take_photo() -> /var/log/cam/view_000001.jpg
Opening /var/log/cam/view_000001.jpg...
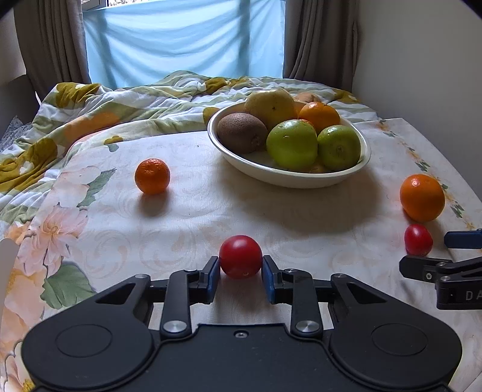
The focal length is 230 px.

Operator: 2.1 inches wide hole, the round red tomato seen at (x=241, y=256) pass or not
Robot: yes
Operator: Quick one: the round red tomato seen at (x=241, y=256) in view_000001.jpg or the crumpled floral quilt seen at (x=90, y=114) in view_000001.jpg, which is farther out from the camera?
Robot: the crumpled floral quilt
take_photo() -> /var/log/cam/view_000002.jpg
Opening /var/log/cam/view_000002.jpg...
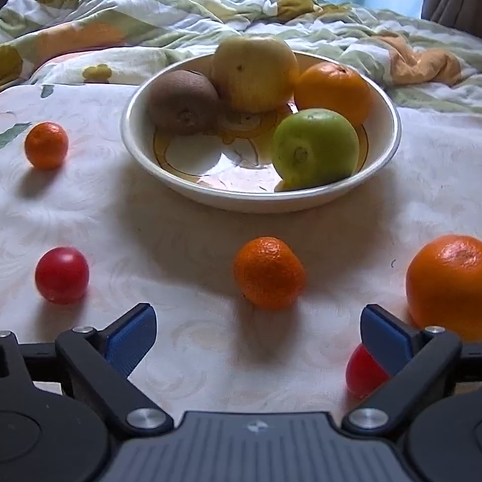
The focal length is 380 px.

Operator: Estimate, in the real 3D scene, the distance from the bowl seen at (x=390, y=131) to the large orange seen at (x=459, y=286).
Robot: 5.0 inches
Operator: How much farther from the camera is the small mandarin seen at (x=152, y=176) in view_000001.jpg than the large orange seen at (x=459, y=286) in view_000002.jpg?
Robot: 1.9 inches
